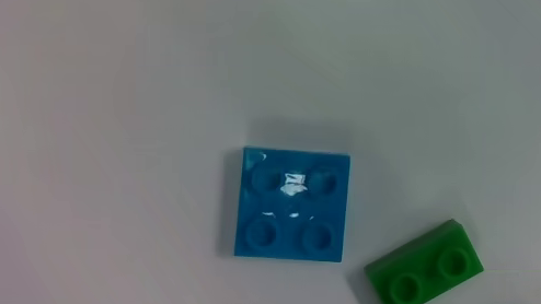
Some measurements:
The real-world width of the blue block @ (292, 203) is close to 3 cm.
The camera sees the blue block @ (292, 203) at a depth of 19 cm.
